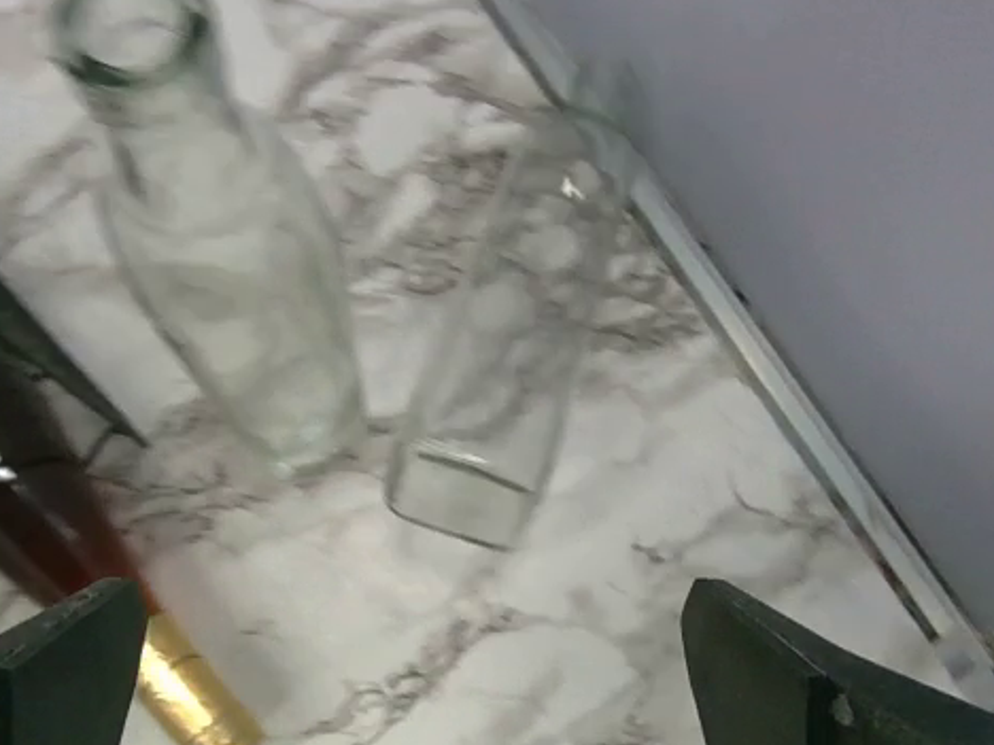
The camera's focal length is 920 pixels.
Operator: At which pixel can you see a gold cap, and how far away, in centimetres? If something is missing from the image, reply "not visible".
Robot: (192, 703), 34 cm
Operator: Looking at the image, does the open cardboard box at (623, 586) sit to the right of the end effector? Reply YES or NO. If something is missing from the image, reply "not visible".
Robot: not visible
